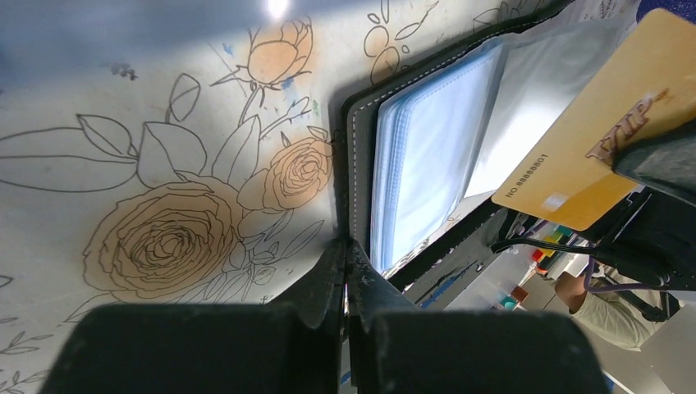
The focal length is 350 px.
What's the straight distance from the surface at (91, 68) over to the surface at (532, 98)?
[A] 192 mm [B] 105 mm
[A] 192 mm

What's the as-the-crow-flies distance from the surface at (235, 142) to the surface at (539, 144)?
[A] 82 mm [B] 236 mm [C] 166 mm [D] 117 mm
[D] 117 mm

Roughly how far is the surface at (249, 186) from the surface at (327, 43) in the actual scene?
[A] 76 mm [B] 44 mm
[B] 44 mm

